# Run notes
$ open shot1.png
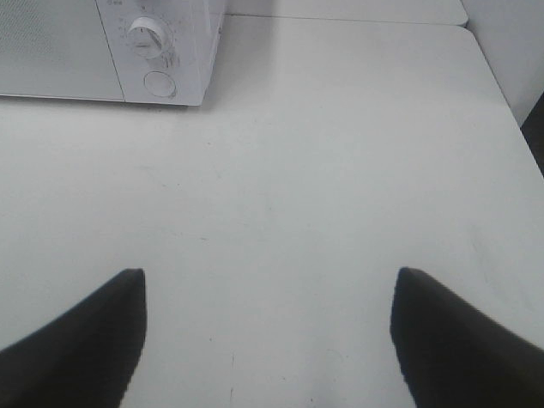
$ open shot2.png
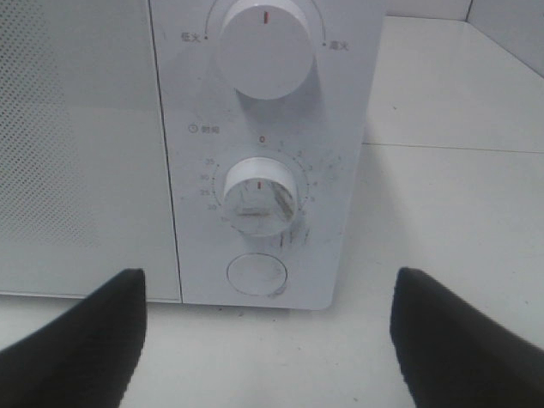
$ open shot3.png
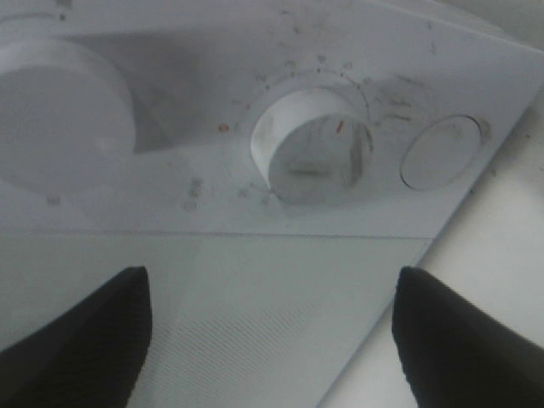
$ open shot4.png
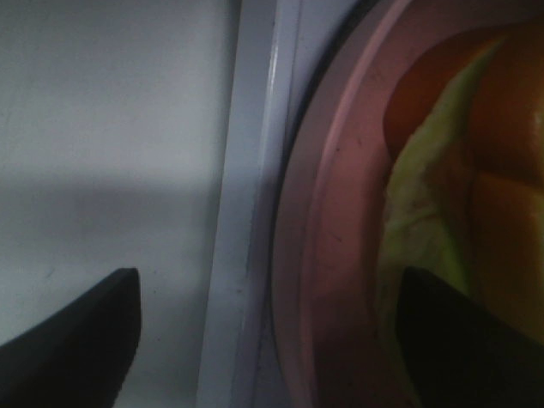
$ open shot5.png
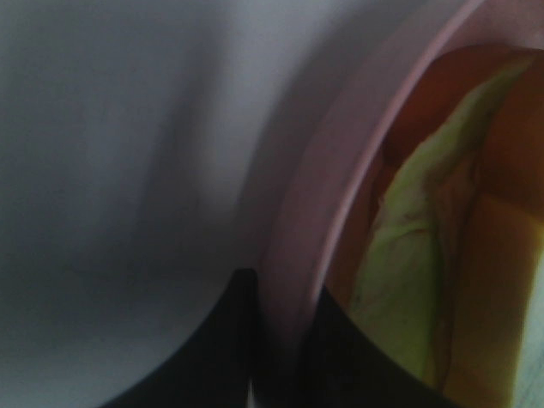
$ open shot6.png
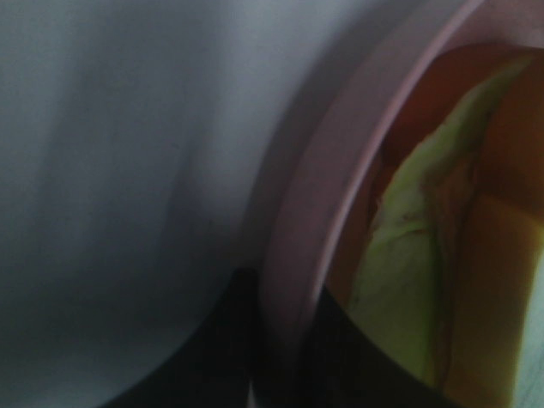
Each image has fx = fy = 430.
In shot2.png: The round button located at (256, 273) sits 25.7 centimeters from the camera.
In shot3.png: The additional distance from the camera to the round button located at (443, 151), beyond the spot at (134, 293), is 6.2 centimeters.
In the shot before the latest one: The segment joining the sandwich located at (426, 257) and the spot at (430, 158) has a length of 2.9 centimeters.
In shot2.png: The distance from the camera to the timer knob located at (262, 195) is 20.1 centimeters.
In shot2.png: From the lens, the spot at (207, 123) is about 19.8 centimeters away.
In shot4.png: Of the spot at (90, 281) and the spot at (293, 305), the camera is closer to the spot at (293, 305).
